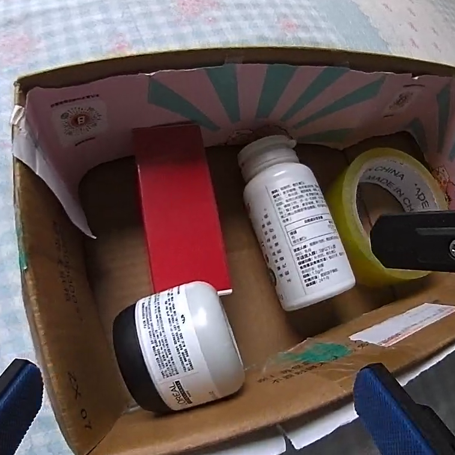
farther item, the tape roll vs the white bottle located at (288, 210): the tape roll
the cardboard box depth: 19.1 centimetres
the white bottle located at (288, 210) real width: 4.8 centimetres
